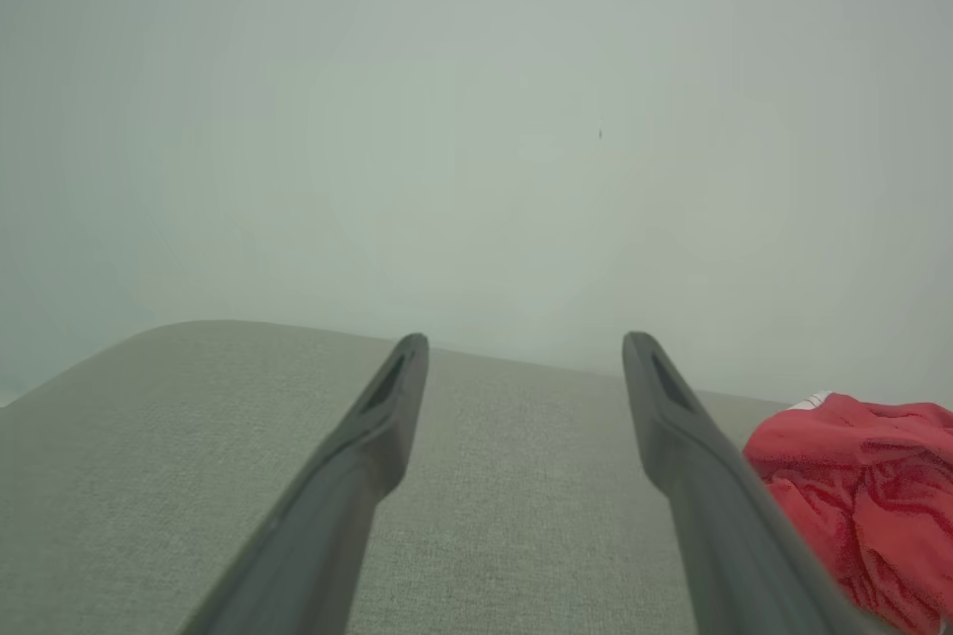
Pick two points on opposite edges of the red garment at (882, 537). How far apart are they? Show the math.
Physical size: about 14.7 cm
Edge pixels: (848, 396), (906, 633)
Size in the image = sqrt((906 - 848)^2 + (633 - 396)^2) = 244 px
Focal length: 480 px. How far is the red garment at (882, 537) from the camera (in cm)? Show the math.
Depth = focal length * physical size / size in the image = 480 * 14.7 / 244 = 28.9 cm
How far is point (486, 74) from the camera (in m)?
0.554
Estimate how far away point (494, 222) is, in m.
0.612
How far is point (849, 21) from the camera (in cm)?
54.2
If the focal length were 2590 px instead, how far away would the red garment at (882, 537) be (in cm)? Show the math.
Depth = focal length * physical size / size in the image = 2590 * 14.7 / 244 = 156.0 cm
